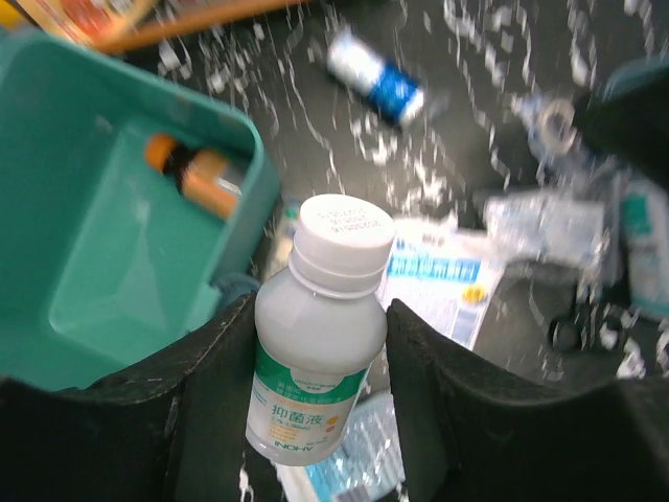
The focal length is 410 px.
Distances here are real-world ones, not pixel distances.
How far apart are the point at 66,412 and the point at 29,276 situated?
334 mm

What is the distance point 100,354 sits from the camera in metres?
0.347

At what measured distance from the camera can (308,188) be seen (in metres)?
0.346

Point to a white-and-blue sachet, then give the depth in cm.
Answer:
[439,282], 32.5 cm

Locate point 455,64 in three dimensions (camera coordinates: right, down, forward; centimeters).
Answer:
(10.8, -16.0, 34.3)

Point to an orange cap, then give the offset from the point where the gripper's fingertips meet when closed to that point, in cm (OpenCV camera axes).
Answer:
[161, 152], offset (-12.4, -9.6, 16.1)

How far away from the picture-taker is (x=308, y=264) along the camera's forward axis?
11.7cm

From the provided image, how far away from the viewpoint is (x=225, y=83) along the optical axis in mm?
346

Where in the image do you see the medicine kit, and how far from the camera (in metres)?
(99, 282), 0.347 metres

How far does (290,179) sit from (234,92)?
8.8 centimetres

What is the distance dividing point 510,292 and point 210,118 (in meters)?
0.271

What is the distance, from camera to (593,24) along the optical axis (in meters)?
0.341

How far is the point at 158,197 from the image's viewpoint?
0.345 m

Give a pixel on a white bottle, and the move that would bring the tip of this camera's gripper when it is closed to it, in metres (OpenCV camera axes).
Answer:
(314,345), offset (-0.002, 0.008, -0.030)

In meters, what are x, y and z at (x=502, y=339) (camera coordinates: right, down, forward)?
(0.148, 0.072, 0.345)

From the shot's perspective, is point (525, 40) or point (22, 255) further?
point (525, 40)

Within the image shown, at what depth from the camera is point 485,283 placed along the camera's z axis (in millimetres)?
321

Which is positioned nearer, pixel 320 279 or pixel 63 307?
pixel 320 279

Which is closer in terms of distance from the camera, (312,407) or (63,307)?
(312,407)

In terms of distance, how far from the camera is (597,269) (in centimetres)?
32.6

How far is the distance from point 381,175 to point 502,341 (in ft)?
0.571

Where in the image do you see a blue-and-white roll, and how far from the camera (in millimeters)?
(371, 82), 316 millimeters
